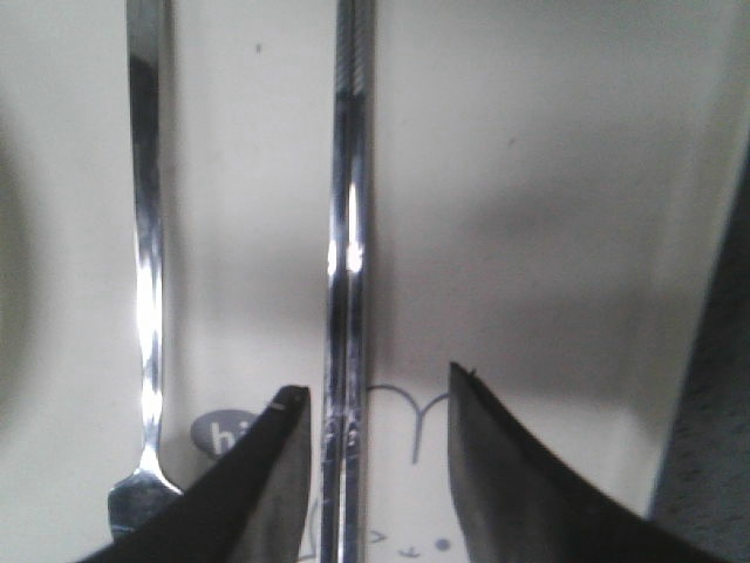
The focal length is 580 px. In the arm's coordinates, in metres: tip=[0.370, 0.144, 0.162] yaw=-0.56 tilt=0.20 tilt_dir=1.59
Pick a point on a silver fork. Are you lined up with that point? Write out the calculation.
Silver fork: pixel (147, 492)
Going straight down, the gripper lands at: (401, 353)
Error right in the image ≈ -0.068 m
Error up in the image ≈ -0.034 m
Image right, in the arm's axes = (cos(yaw), sin(yaw)) = (cos(-0.56), sin(-0.56)) = (0.847, -0.531)
Image up, in the arm's axes = (-sin(yaw), cos(yaw)) = (0.531, 0.847)
Move = error right * image right + error up * image up = -0.068 * (0.847, -0.531) + (-0.034) * (0.531, 0.847) = (-0.076, 0.007) m
New position = tip + move = (0.370, 0.144) + (-0.076, 0.007) = (0.294, 0.151) m
Length of the move = sqrt((-0.076)^2 + 0.007^2) = 0.076 m
Lined up (within 0.02 m)? 0.076 >= 0.02, so no
